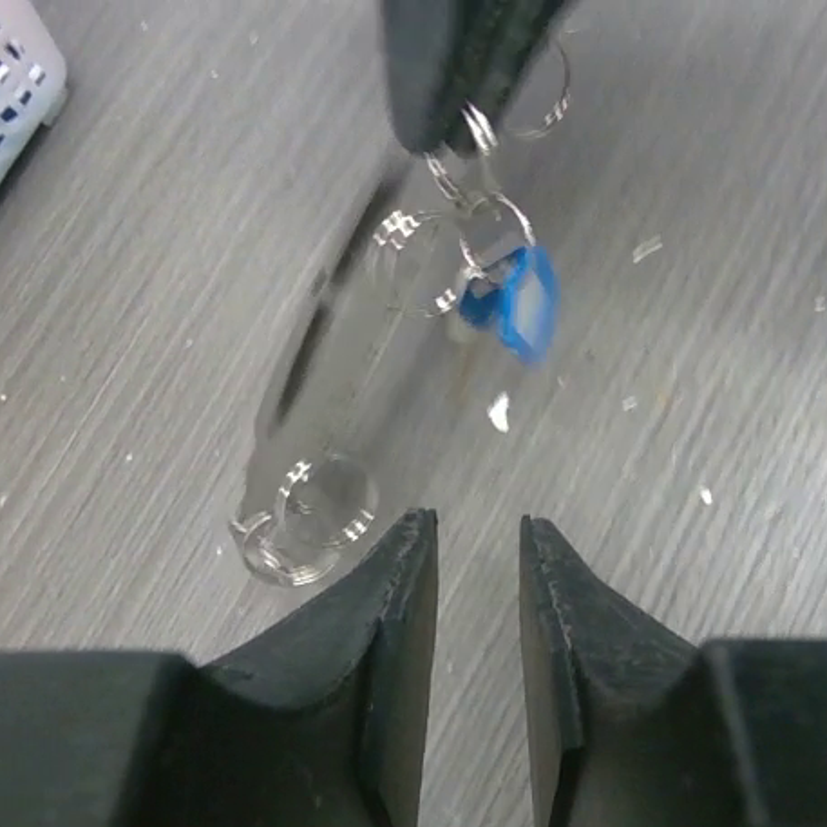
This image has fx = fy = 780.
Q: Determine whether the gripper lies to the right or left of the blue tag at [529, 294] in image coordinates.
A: Left.
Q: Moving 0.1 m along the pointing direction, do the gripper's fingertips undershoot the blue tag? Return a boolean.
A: False
